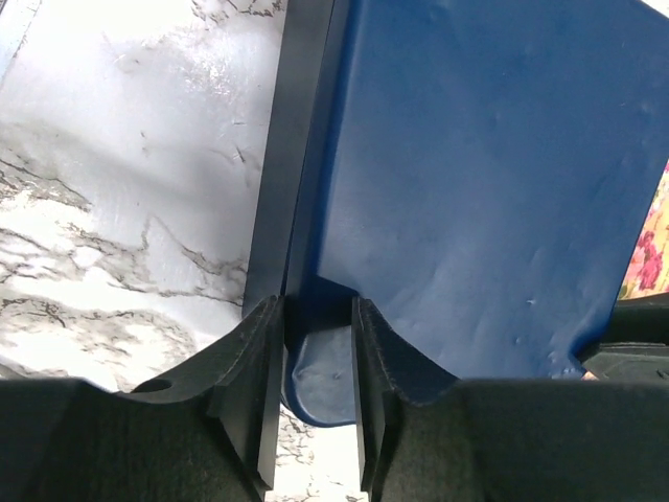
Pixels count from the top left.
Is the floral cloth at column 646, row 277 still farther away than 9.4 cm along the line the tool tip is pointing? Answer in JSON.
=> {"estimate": true}
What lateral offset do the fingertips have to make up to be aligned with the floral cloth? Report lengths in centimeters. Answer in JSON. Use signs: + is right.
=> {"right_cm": 27.1}
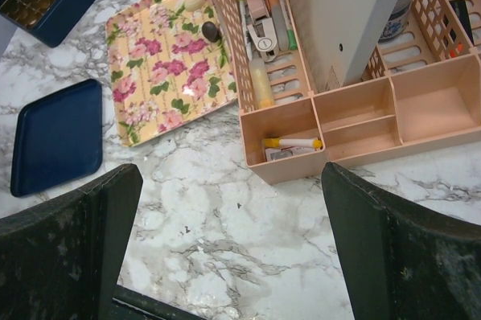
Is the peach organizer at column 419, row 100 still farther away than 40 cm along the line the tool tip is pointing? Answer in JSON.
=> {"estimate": false}
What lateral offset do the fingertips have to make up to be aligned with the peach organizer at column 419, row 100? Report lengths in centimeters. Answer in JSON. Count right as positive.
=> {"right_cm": 21.3}
